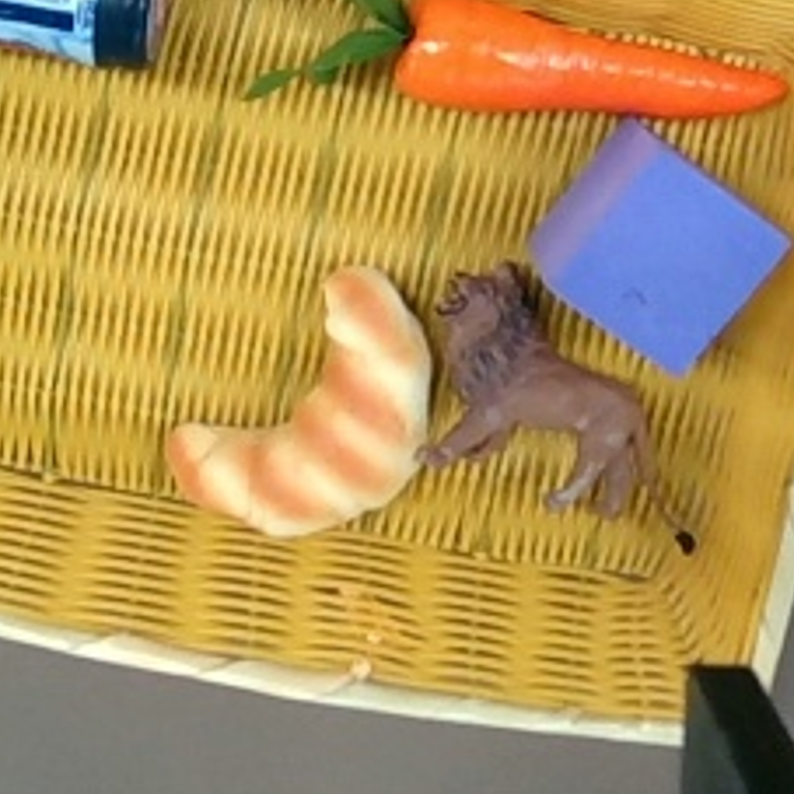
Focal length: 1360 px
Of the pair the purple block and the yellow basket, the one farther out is the yellow basket.
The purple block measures 0.073 m across.
